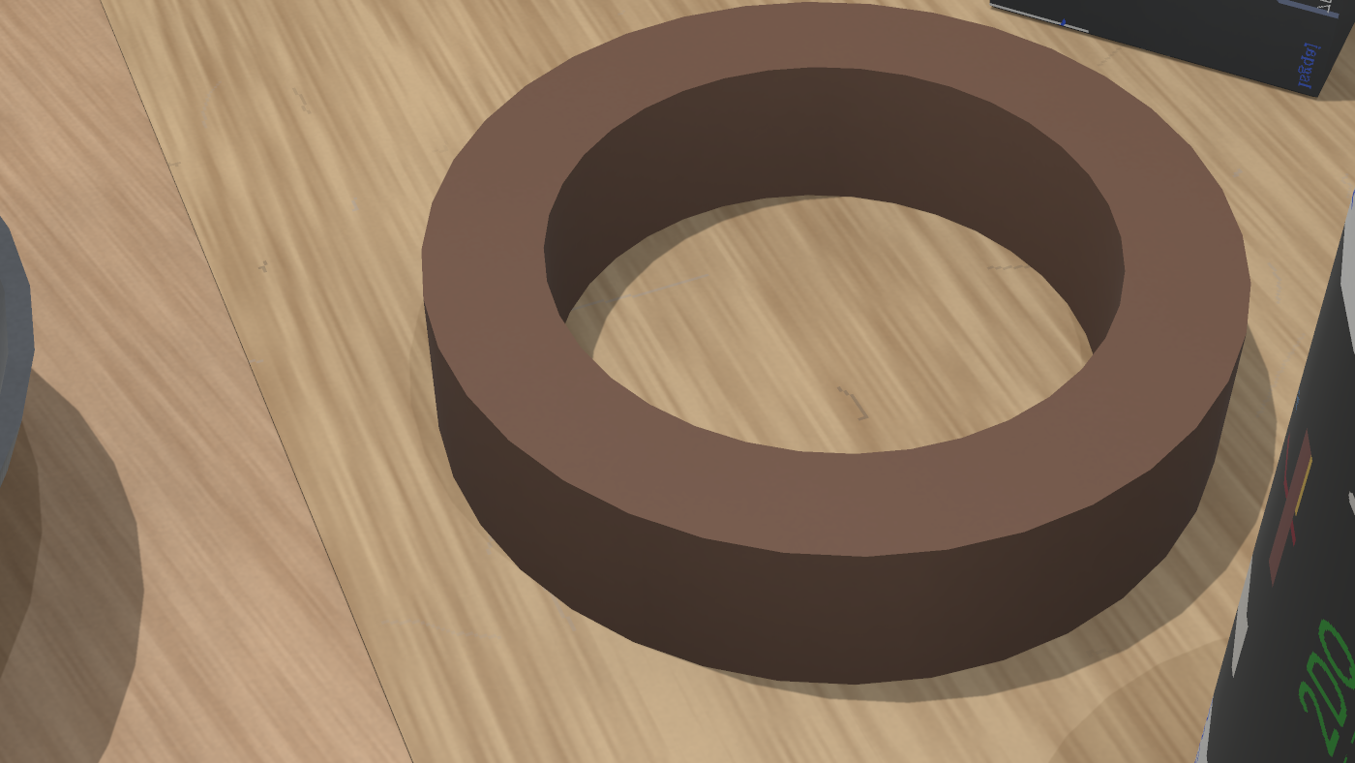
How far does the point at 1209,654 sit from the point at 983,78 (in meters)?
0.090

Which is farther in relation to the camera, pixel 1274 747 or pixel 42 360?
pixel 42 360

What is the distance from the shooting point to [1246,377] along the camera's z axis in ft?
0.994

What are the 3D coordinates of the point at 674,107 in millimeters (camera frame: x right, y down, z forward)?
(0, -39, 311)

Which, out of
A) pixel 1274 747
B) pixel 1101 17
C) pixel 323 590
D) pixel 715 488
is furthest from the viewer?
pixel 1101 17

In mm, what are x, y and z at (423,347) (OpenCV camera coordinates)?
(-36, -5, 308)

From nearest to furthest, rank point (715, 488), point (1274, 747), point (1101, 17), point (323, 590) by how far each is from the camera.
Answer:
point (1274, 747), point (715, 488), point (323, 590), point (1101, 17)

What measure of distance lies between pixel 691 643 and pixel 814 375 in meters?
0.053

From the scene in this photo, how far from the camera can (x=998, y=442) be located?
0.261 metres

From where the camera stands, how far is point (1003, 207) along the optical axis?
12.51 inches

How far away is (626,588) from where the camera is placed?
0.264m

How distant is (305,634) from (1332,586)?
0.483 feet

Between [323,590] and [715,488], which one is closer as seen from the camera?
[715,488]

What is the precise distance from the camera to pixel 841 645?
261mm

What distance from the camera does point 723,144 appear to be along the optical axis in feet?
1.052

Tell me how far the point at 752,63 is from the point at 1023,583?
0.309ft

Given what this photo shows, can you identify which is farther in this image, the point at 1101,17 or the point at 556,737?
the point at 1101,17

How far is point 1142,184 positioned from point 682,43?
2.76 inches

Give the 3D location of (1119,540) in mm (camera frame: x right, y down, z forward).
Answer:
(54, 19, 264)

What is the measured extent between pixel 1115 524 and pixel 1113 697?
0.070 feet

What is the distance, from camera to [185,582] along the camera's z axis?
0.279 m

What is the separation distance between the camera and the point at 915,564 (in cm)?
25.1

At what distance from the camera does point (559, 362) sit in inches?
10.68
